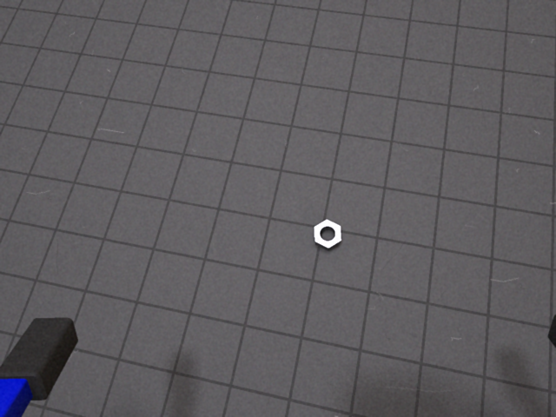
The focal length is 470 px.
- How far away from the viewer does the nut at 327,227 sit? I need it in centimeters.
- The nut at 327,227 sits about 18.1cm away.
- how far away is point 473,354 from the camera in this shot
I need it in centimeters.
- Around 16.4cm.
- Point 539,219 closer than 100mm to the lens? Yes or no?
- No.
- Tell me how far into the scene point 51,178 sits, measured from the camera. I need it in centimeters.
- 20.1cm.
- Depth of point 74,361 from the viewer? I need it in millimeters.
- It's 173mm away.
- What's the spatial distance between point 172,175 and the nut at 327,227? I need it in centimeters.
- Straight line: 6.9cm.
